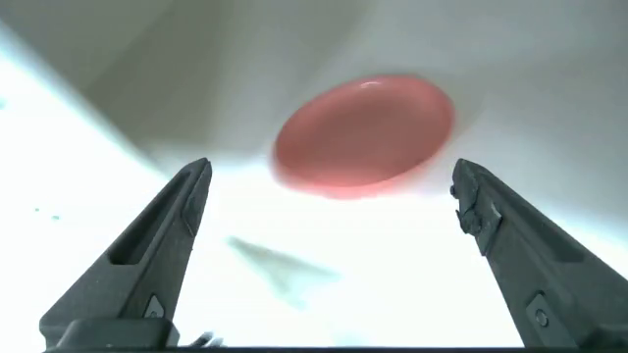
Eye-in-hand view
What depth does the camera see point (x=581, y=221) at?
Around 21.4 cm

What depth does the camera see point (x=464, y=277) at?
Around 21.8 cm

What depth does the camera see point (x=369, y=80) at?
Around 33.2 cm

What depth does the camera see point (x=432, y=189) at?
Around 25.8 cm

